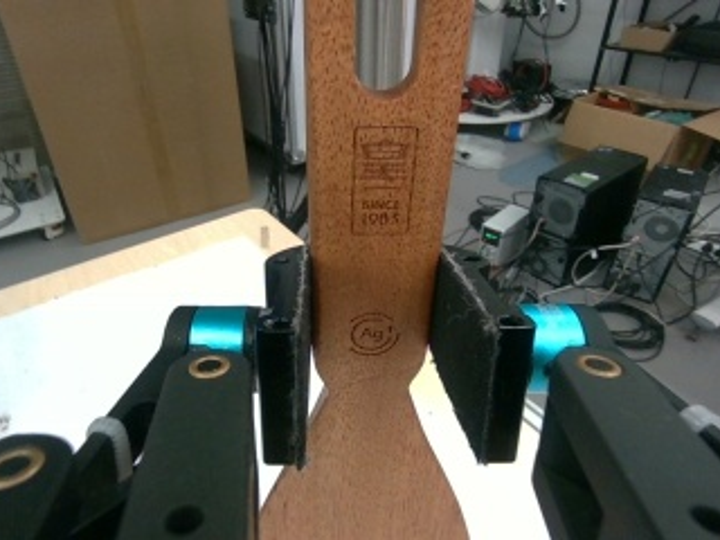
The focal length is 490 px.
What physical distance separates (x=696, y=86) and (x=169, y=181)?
262.5 cm

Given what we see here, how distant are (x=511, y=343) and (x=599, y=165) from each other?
177.1 cm

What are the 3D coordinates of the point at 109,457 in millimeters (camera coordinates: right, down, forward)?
(-32, 24, 59)

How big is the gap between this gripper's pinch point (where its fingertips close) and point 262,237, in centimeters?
63.5

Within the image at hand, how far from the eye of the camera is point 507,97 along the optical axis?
2.833 meters

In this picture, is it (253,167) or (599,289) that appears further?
(253,167)

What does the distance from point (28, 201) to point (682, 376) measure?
2.432 meters

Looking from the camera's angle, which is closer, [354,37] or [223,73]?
[354,37]

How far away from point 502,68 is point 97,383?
3.197 meters

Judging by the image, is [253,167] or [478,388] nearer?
[478,388]

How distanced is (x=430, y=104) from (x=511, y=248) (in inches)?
67.38

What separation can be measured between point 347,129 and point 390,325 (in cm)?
3.8

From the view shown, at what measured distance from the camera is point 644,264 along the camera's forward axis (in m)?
1.557

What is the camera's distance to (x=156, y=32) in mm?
1639

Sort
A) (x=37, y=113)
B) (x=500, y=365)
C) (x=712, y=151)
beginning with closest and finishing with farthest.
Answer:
(x=500, y=365), (x=37, y=113), (x=712, y=151)

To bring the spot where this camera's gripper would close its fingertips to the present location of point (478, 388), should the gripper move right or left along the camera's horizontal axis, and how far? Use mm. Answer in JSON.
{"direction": "right", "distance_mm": 19}

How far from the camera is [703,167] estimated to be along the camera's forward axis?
2.306 meters

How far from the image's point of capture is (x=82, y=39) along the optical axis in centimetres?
153.3

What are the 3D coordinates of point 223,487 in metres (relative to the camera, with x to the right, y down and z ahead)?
(-0.013, 0.021, 0.047)

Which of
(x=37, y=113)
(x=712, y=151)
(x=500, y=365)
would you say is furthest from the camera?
(x=712, y=151)

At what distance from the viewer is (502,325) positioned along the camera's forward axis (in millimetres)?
73

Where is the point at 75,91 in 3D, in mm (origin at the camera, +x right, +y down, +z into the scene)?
(-981, -618, 1603)

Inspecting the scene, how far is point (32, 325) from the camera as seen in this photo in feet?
1.786

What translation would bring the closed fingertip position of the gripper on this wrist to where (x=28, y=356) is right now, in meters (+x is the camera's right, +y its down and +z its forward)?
(-0.360, 0.088, 0.389)

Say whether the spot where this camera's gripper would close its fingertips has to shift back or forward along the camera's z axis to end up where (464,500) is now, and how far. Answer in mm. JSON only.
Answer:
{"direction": "forward", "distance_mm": 273}

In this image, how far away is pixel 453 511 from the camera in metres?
0.116

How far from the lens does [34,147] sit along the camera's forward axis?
220.7cm
